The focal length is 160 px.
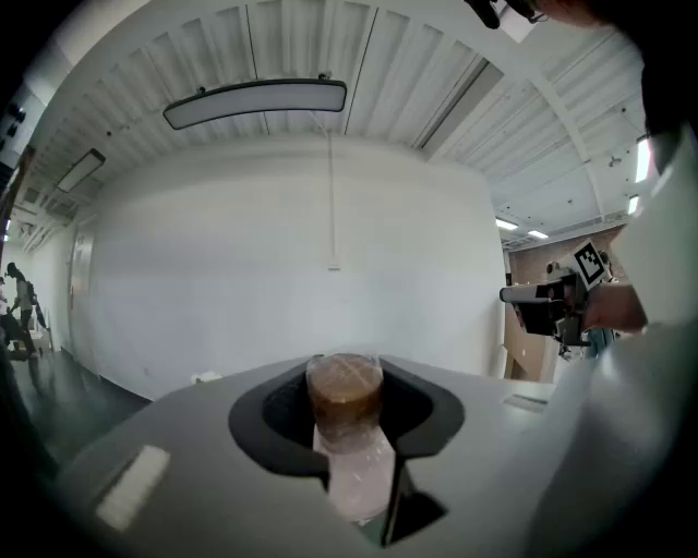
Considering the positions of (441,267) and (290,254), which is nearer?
(290,254)

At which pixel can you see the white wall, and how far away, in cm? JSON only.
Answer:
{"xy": [273, 274], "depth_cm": 107.1}

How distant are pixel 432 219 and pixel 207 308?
1973mm

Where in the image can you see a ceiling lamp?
[254, 101]

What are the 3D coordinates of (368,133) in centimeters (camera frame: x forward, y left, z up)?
(130.4, -19.9, 142.0)

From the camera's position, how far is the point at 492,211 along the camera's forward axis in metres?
1.61

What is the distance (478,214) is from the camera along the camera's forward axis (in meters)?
1.53

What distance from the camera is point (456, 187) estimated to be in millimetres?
1499

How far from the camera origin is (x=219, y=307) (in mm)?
976

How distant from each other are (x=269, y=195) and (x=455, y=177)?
1.95 meters

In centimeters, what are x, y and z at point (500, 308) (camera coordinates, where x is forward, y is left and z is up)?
(148.1, -175.2, -36.0)

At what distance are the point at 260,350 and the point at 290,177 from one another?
4.344 ft

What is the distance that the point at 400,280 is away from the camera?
1245mm

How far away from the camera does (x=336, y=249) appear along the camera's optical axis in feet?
3.84

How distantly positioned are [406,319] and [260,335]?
3.537 ft

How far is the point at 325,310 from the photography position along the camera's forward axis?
3.660 feet

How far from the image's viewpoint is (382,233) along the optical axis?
49.31 inches

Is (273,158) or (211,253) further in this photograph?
(273,158)
